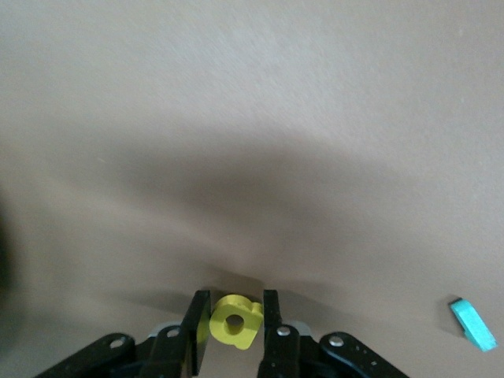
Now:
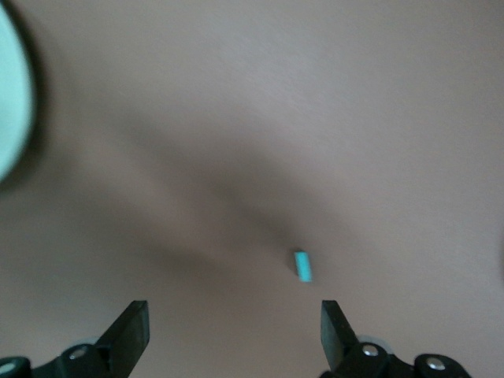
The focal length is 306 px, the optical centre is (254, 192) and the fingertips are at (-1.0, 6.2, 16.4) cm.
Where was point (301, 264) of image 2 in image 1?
[468, 323]
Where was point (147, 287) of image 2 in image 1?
out of view
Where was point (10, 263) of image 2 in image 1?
out of view
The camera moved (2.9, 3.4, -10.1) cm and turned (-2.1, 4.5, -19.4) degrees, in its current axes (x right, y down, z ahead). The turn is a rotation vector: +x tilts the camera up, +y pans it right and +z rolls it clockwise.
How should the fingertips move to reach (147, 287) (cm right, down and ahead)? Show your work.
Same point in image 1: out of view, so can't triangulate
Estimated depth ≈ 28.2 cm
Right of the camera ≈ -9.9 cm
Down from the camera ≈ 8.9 cm
Offset = (right, down, depth) − fingertips = (-9.9, 8.9, 28.2) − (-1.0, 6.2, 16.4) = (-8.9, 2.7, 11.8) cm
Between the fingers? no
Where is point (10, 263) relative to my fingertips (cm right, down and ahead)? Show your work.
Same point in image 1: out of view, so can't triangulate
Estimated depth ≈ 27.8 cm
Right of the camera ≈ -22.4 cm
Down from the camera ≈ 6.5 cm
Offset = (right, down, depth) − fingertips = (-22.4, 6.5, 27.8) − (-1.0, 6.2, 16.4) = (-21.4, 0.3, 11.4) cm
Between the fingers? no
